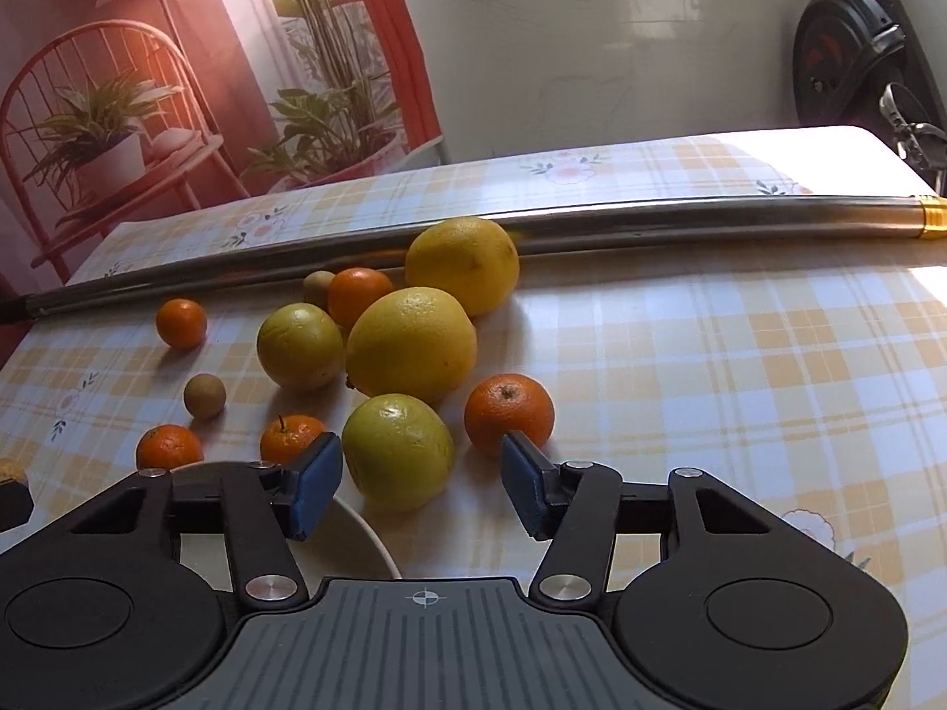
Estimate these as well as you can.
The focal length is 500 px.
Question: Can I get the width of the yellow-green fruit?
1: 0.005 m 2: 0.010 m 3: 0.043 m 4: 0.020 m
Answer: 3: 0.043 m

Question: For the log: distance between the bowl near (365, 534) and the yellow-green fruit near (399, 449)?
1: 0.022 m 2: 0.035 m 3: 0.013 m 4: 0.057 m
Answer: 2: 0.035 m

Question: If I'm looking through this camera, how far away is the bowl?
1: 0.081 m 2: 0.801 m 3: 0.174 m 4: 0.373 m
Answer: 3: 0.174 m

Question: Work out how far the yellow-green fruit is from the camera's viewpoint.
1: 0.054 m 2: 0.184 m 3: 0.082 m 4: 0.122 m
Answer: 2: 0.184 m

